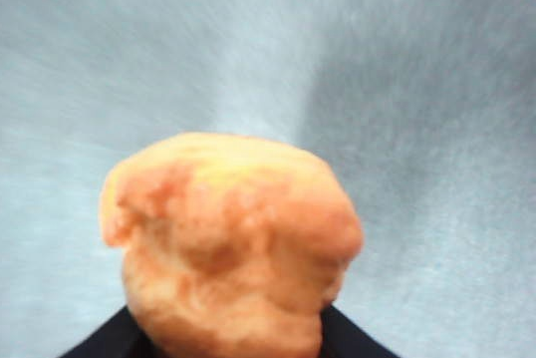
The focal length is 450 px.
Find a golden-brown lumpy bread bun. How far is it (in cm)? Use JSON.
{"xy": [238, 228], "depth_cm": 7.4}
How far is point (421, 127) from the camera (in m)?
0.20
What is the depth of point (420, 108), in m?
0.20
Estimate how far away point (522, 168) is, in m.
0.19
